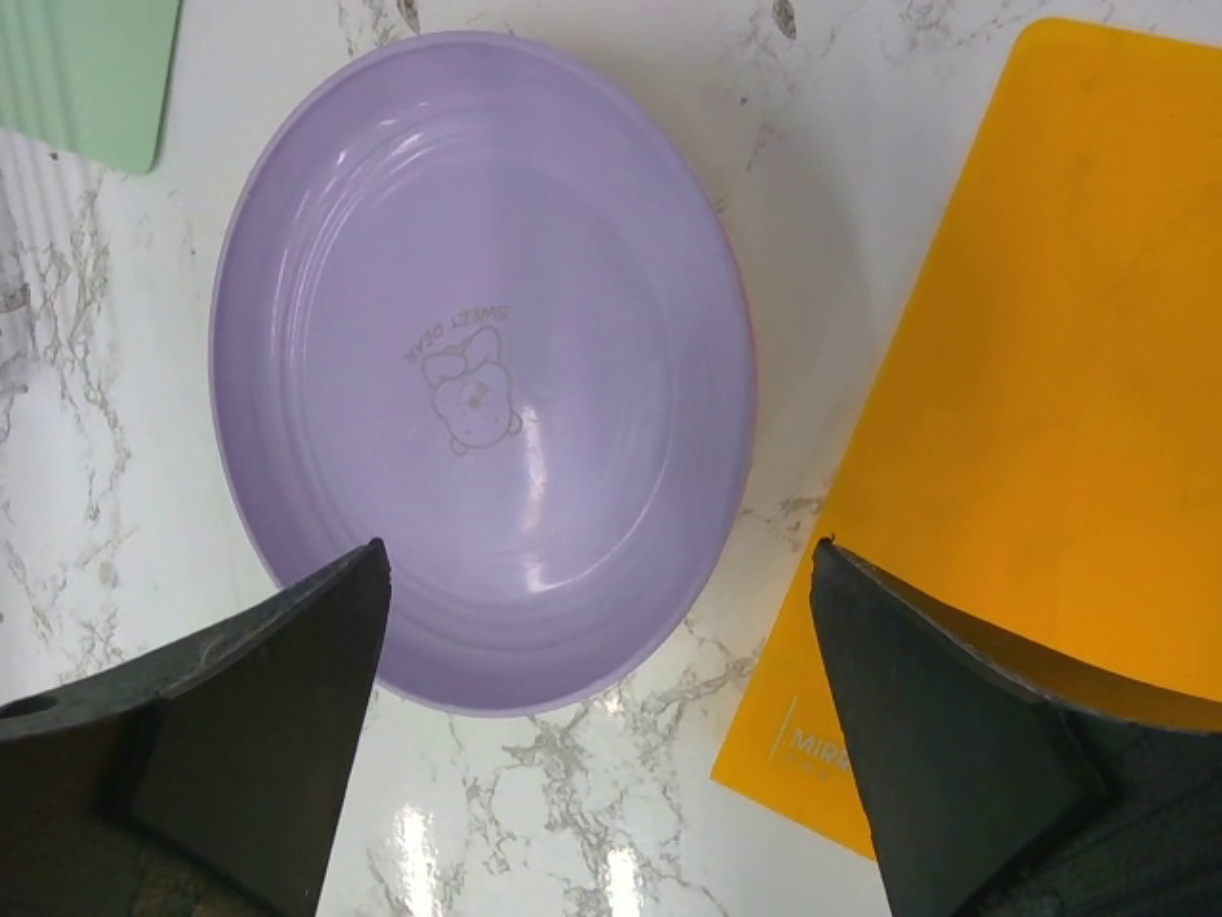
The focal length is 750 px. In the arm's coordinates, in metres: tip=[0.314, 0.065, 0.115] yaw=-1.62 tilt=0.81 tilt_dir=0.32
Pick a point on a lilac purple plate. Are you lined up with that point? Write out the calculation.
Lilac purple plate: at (482, 333)
Going straight down, the gripper lands at: (688, 501)
Gap right in the picture ≈ -0.075 m
Gap up in the picture ≈ 0.049 m
Picture right, in the arm's axes = (cos(yaw), sin(yaw)) = (cos(-1.62), sin(-1.62)) = (-0.049, -0.999)
Picture up, in the arm's axes = (-sin(yaw), cos(yaw)) = (0.999, -0.049)
Move = gap right × picture right + gap up × picture up = -0.075 × (-0.049, -0.999) + 0.049 × (0.999, -0.049) = (0.053, 0.073) m
New position = tip + move = (0.314, 0.065) + (0.053, 0.073) = (0.367, 0.138) m
Length of the move = √(0.053² + 0.073²) = 0.090 m
Lined up (within 0.02 m)? 0.090 ≥ 0.02, so no
